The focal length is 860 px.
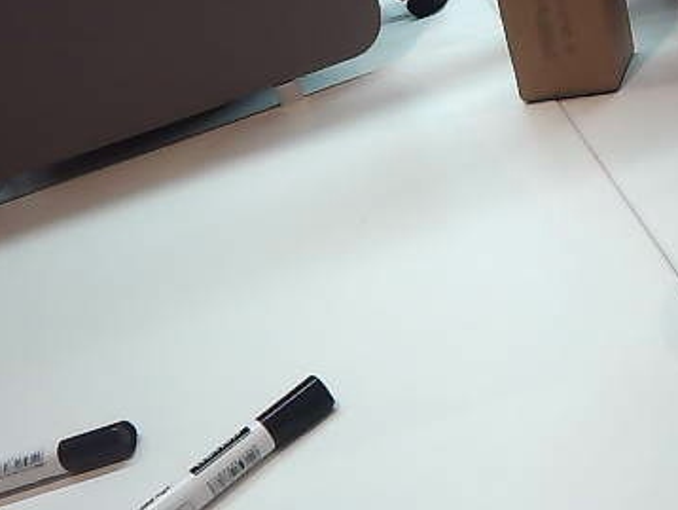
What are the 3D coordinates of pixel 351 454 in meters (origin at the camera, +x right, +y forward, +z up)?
(0.005, 0.348, -0.080)

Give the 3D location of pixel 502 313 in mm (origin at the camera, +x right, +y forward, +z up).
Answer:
(75, 392, -27)

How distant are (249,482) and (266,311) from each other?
0.434ft

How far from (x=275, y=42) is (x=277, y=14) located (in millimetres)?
25

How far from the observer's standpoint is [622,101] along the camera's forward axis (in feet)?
1.786

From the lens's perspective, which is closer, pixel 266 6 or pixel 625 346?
pixel 625 346

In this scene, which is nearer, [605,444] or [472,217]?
[605,444]

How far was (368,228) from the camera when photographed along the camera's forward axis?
1.698 ft

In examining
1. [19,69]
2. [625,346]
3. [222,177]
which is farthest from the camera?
[19,69]

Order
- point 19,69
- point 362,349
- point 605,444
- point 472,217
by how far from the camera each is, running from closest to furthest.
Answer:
point 605,444 → point 362,349 → point 472,217 → point 19,69

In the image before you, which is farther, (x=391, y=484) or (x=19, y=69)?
(x=19, y=69)

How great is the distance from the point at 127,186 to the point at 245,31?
16.6 cm

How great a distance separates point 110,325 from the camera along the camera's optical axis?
1.736 ft

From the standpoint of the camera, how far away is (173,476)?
37.9 centimetres

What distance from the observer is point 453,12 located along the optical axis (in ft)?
2.847

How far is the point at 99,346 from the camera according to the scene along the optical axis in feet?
1.680

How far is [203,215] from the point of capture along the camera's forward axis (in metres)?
0.630

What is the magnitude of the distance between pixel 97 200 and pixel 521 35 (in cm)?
38.4

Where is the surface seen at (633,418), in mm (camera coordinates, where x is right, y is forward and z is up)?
(107, 308, -59)

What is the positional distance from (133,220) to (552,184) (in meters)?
0.338

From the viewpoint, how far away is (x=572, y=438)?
0.310 metres

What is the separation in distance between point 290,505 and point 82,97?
0.537m

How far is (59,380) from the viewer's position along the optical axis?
49.2 centimetres
